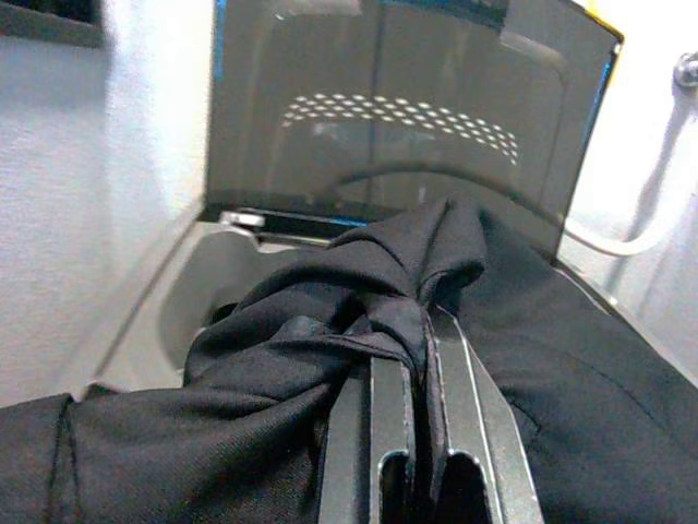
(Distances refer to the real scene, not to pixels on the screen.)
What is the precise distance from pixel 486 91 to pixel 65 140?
0.476 m

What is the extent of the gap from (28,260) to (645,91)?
2.811 feet

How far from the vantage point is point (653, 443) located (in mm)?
94

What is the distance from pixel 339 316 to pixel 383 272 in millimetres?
15

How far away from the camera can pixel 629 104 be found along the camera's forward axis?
2.235ft

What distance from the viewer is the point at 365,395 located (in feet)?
0.251

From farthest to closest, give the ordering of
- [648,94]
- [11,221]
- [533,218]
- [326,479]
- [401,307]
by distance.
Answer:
[648,94] → [533,218] → [11,221] → [401,307] → [326,479]

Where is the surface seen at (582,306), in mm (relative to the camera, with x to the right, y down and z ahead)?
(68, 14, 130)

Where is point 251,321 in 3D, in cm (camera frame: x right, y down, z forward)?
(-2.7, 1.7, 12.1)

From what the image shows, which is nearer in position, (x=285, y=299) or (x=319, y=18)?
(x=285, y=299)

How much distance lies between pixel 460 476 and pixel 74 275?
0.580 m

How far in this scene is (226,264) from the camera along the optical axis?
441 millimetres

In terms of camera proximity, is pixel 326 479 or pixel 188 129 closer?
pixel 326 479

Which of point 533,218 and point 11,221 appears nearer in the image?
point 11,221

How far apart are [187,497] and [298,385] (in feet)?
0.093

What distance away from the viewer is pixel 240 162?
1.585 ft

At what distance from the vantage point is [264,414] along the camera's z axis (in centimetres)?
8.6

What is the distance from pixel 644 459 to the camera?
91 millimetres

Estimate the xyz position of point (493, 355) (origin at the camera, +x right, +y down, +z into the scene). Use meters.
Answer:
(0.035, 0.023, 0.109)

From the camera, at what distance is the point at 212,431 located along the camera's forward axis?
8.5 cm

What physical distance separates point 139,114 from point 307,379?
0.589 meters

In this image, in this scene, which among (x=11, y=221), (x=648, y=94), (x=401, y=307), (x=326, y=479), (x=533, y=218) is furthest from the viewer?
(x=648, y=94)

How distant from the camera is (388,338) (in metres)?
0.087
